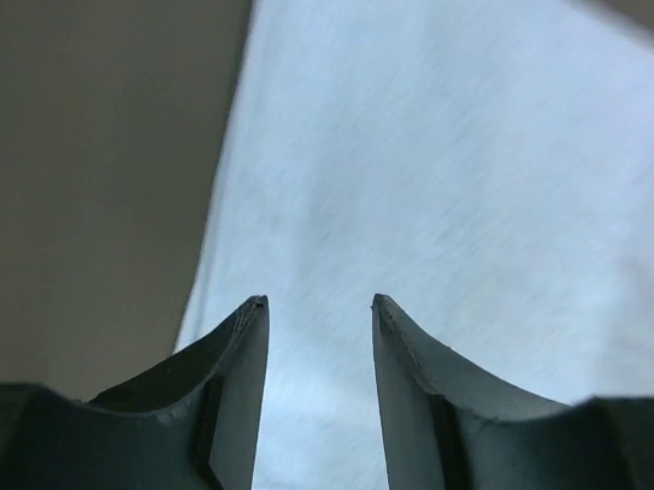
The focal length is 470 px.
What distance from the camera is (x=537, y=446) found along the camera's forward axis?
0.043m

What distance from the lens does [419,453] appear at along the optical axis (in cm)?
7.8

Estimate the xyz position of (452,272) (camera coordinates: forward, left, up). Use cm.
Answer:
(27.5, -7.3, -1.6)

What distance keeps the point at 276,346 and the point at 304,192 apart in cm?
8.3

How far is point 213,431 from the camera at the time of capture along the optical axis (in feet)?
0.249

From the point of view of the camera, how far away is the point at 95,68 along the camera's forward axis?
0.211m

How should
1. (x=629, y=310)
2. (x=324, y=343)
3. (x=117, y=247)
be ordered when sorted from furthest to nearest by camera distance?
1. (x=629, y=310)
2. (x=324, y=343)
3. (x=117, y=247)

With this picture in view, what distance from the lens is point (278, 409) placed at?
0.258 m

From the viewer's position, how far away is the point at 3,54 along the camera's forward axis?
19.9cm

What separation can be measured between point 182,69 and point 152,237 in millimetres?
82

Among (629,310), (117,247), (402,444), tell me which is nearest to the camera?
(402,444)

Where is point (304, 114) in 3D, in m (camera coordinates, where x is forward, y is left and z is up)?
(0.239, 0.012, 0.066)

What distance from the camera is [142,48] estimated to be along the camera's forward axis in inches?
8.47

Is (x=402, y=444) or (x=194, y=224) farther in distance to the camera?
(x=194, y=224)

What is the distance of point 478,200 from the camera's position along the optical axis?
274 mm

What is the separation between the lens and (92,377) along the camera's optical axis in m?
0.230

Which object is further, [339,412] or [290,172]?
[339,412]

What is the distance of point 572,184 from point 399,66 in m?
0.134

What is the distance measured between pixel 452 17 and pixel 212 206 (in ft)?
0.535

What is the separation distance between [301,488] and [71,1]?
10.83 inches

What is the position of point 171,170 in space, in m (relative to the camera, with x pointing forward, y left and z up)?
(0.227, 0.076, 0.036)

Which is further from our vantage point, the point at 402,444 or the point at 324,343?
the point at 324,343

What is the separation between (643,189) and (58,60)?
13.64 inches
